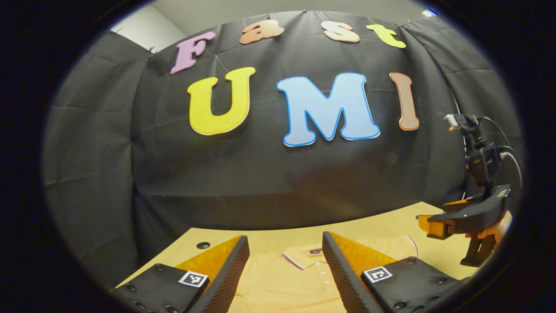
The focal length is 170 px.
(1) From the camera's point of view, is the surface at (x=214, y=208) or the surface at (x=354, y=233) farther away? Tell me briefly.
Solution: The surface at (x=214, y=208) sits farther back.
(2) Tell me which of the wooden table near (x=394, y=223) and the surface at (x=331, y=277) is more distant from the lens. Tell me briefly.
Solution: It's the wooden table near (x=394, y=223).
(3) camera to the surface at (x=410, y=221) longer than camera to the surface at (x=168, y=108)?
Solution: no
